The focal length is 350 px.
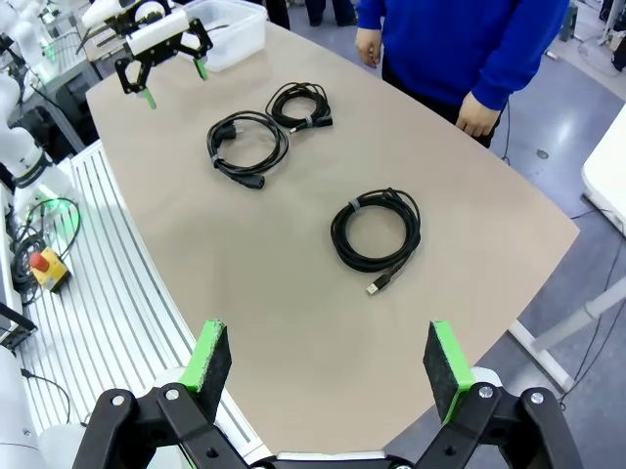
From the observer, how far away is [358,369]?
0.427 m

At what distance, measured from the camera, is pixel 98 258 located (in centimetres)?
72.9

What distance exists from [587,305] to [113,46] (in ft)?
7.643

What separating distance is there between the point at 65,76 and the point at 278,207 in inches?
70.25

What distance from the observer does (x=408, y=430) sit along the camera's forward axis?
1128 mm

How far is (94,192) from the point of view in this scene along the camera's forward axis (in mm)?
849

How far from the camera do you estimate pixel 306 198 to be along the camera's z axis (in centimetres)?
57.4

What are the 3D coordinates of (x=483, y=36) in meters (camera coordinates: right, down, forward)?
(0.360, -0.436, 0.609)

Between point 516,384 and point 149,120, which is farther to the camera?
point 516,384

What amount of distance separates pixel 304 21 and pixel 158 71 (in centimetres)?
247.5

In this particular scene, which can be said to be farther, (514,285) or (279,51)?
(279,51)

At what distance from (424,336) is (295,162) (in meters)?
0.365

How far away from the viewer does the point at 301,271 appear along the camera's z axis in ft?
1.661

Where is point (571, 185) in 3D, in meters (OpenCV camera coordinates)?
(1.449, -0.307, 1.612)

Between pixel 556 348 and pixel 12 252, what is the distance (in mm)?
1970

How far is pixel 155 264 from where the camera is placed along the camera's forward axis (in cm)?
53.2

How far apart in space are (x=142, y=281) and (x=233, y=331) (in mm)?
340

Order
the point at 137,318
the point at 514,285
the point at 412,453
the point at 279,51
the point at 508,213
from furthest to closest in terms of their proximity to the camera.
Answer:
the point at 412,453 > the point at 279,51 > the point at 137,318 > the point at 508,213 > the point at 514,285

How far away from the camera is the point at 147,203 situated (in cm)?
60.1

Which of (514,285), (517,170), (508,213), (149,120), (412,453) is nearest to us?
(514,285)

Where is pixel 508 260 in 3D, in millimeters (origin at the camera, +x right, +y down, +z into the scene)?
(294, 32, 485)

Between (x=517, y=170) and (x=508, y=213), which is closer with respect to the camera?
(x=508, y=213)

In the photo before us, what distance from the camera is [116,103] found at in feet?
2.657
